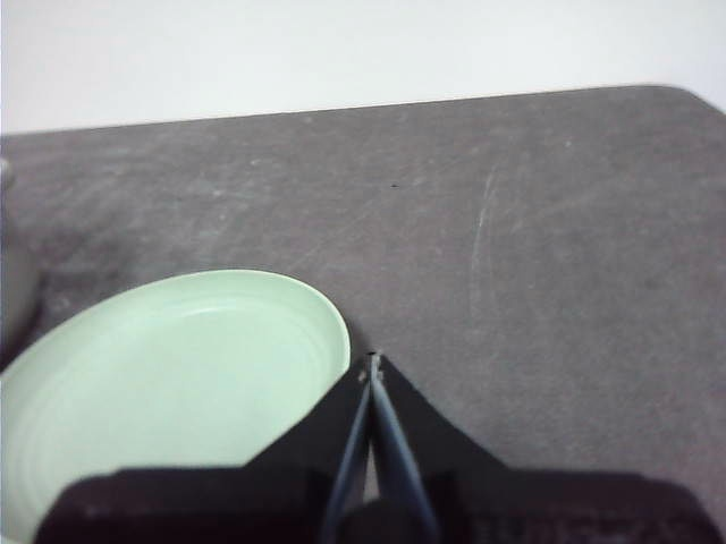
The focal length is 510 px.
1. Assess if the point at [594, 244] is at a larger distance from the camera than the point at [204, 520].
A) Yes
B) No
A) Yes
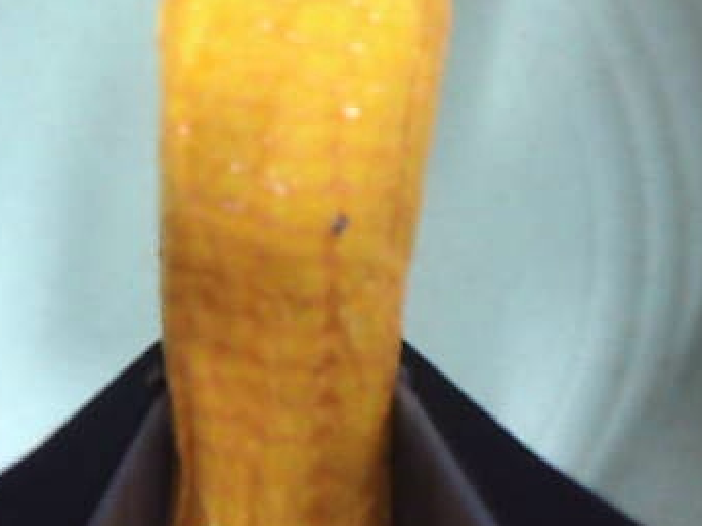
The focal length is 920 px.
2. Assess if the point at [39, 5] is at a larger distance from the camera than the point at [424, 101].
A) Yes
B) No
A) Yes
